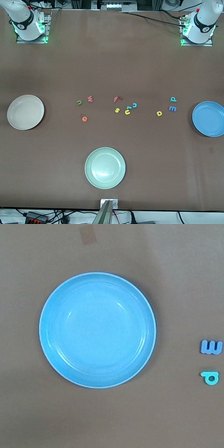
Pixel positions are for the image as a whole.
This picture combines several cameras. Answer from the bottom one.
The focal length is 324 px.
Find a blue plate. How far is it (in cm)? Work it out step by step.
Pixel: (97, 331)
Opposite edges: (39, 330), (156, 330)
Size in pixels = 156 - 39 = 117 px
Physical size ~ 19.7 cm
Distance = focal length * physical size / size in pixels = 324 * 19.7 / 117 = 54.6 cm
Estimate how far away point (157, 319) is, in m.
0.568
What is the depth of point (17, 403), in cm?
59.2
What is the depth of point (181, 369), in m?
0.584
